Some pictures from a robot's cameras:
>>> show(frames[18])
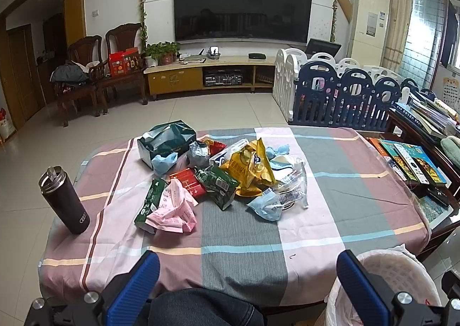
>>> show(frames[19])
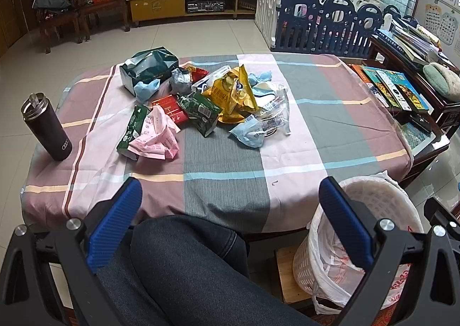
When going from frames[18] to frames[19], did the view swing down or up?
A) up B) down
B)
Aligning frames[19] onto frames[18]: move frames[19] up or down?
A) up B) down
B)
